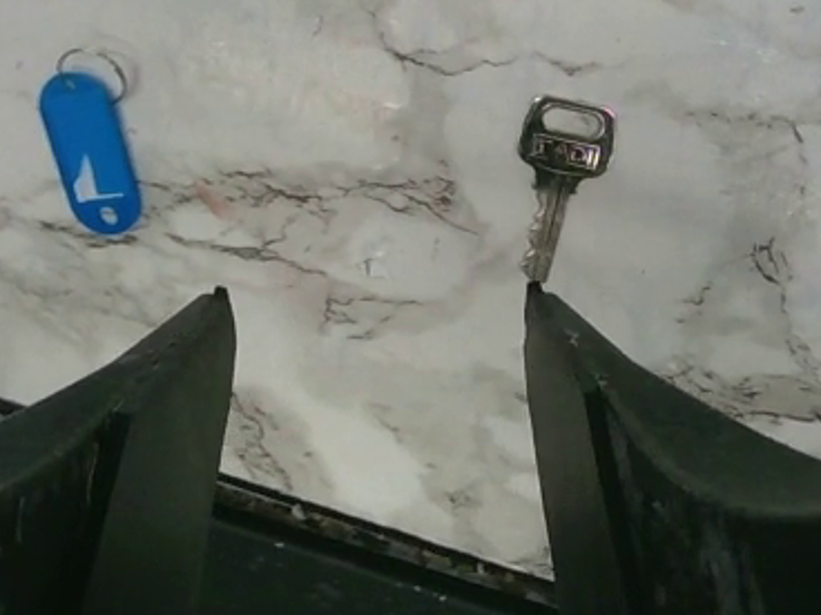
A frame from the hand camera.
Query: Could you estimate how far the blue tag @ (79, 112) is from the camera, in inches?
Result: 9.6
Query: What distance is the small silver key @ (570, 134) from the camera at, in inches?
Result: 9.1
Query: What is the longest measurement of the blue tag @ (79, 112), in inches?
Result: 1.9
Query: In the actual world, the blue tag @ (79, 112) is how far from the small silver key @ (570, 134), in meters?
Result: 0.136
